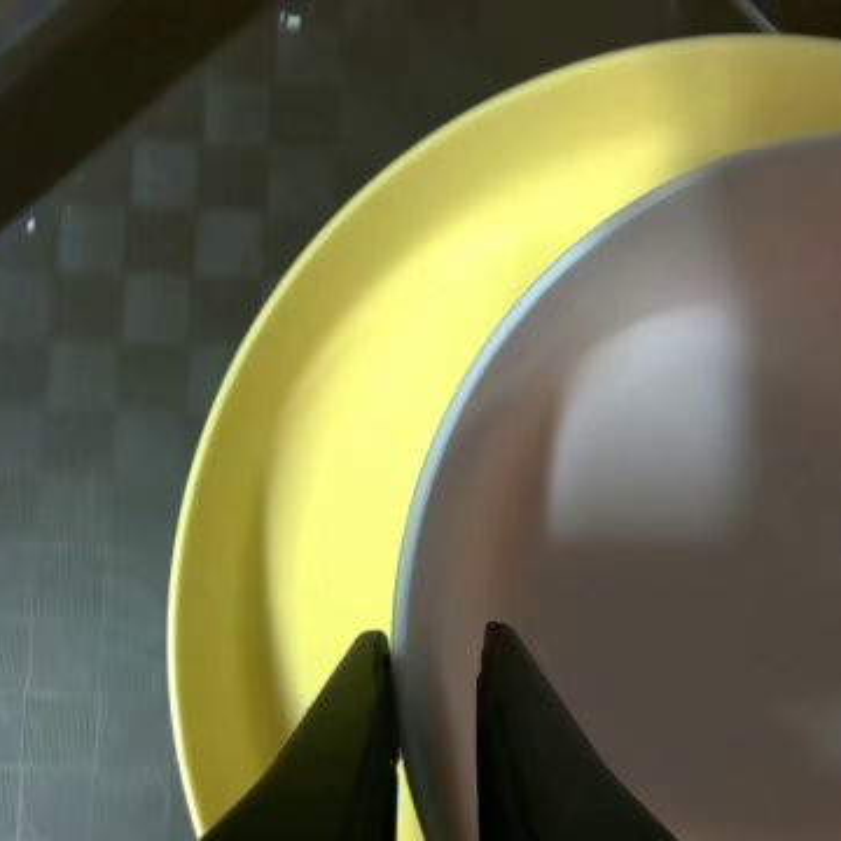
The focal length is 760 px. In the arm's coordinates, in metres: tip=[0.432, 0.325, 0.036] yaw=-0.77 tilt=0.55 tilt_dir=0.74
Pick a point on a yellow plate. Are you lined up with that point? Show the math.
Yellow plate: at (398, 290)
Where the gripper would land: (419, 695)
Offset right in the image ≈ -0.003 m
Offset up in the image ≈ 0.059 m
Image right, in the arm's axes = (cos(yaw), sin(yaw)) = (cos(-0.77), sin(-0.77)) = (0.718, -0.696)
Image up, in the arm's axes = (-sin(yaw), cos(yaw)) = (0.696, 0.718)
Move = offset right × image right + offset up × image up = -0.003 × (0.718, -0.696) + 0.059 × (0.696, 0.718) = (0.039, 0.044) m
Target = tip + move = (0.432, 0.325) + (0.039, 0.044) = (0.471, 0.369) m
Distance to move = √(0.039² + 0.044²) = 0.059 m
Lined up (within 0.02 m)? 0.059 ≥ 0.02, so no
